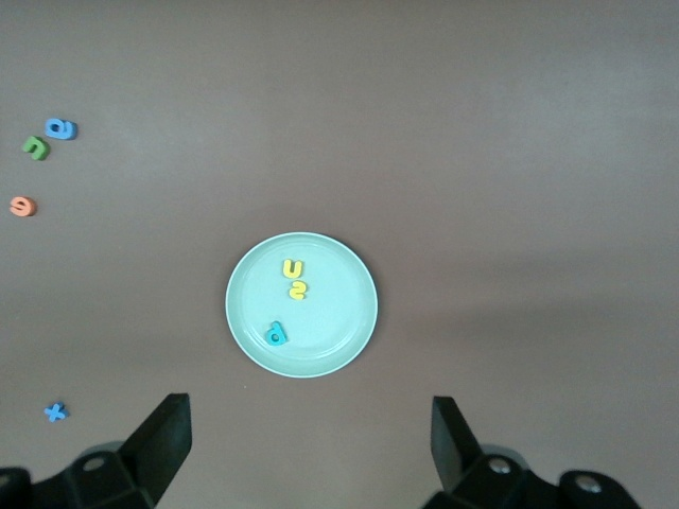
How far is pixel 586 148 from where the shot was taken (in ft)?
1.715

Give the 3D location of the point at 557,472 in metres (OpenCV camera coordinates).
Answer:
(0.319, 0.321, 0.602)

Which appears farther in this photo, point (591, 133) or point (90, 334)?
point (90, 334)

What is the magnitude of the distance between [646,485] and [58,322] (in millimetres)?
884

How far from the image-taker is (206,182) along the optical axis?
53.5 cm

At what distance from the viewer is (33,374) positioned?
0.585 m

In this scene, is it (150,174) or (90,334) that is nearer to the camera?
(150,174)

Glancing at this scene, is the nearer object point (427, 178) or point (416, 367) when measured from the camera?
point (427, 178)

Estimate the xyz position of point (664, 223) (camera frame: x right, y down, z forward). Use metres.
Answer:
(0.427, -0.044, 0.538)

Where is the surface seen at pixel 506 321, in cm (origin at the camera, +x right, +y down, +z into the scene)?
(22.7, 9.1, 56.4)

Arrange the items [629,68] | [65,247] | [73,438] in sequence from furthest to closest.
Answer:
1. [73,438]
2. [65,247]
3. [629,68]

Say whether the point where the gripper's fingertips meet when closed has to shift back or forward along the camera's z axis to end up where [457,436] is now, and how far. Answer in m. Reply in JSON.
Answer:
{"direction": "back", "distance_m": 0.045}

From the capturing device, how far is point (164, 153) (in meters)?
0.529

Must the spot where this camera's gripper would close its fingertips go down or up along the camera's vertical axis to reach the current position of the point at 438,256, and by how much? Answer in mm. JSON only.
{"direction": "up", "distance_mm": 60}

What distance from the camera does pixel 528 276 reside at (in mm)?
553

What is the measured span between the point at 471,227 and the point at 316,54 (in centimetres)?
29.5

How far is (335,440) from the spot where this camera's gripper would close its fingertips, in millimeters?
484

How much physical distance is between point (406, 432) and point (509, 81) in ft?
1.628

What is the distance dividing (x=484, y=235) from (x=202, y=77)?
1.363 ft

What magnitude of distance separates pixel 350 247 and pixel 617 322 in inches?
15.15

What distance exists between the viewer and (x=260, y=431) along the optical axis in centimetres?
59.8

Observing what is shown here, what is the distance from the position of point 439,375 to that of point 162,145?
486 mm

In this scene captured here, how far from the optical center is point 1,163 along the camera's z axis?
532 millimetres

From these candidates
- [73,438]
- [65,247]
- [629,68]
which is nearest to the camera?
[629,68]

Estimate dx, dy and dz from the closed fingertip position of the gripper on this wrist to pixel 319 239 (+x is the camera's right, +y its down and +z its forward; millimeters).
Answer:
(-18, -82, 365)

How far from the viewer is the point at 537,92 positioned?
51.1 centimetres

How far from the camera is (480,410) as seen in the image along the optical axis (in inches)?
23.13
